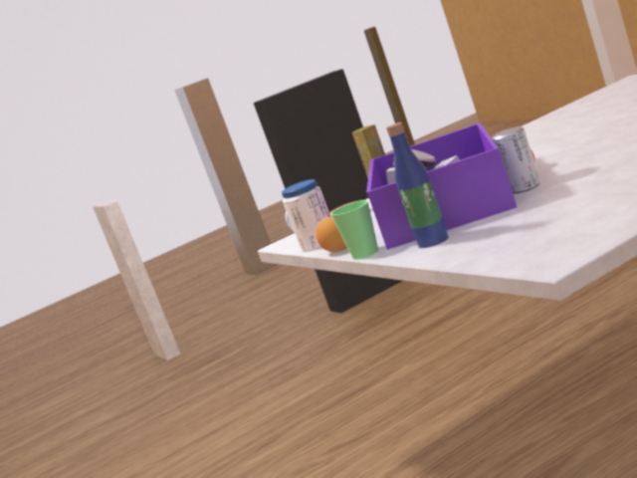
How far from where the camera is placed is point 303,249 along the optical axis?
2032 millimetres

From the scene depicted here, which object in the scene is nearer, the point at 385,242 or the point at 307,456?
the point at 385,242

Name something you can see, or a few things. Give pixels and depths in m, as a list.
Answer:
- bottle (416,192): 1.689 m
- jar (305,212): 1.995 m

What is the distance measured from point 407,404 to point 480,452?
432mm

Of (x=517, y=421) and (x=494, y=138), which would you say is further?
(x=517, y=421)

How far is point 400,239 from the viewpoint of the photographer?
179.7 centimetres

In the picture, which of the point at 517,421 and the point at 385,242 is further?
the point at 517,421

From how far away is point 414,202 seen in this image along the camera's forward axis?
169.5 centimetres

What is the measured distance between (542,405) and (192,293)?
2.889 metres

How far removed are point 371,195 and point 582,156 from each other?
1.661 ft

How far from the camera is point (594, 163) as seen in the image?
188.0 cm

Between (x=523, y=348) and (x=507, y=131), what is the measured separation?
1.059m

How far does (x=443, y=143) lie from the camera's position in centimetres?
211.8

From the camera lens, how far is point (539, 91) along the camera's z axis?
619.7cm

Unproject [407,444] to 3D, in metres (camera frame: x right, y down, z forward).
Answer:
(0.231, 0.532, 2.414)

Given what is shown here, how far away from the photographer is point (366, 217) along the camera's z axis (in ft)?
5.876

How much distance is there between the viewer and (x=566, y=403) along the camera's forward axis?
2322 mm

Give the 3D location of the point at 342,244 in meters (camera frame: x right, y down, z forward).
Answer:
(0.050, 0.011, 1.898)
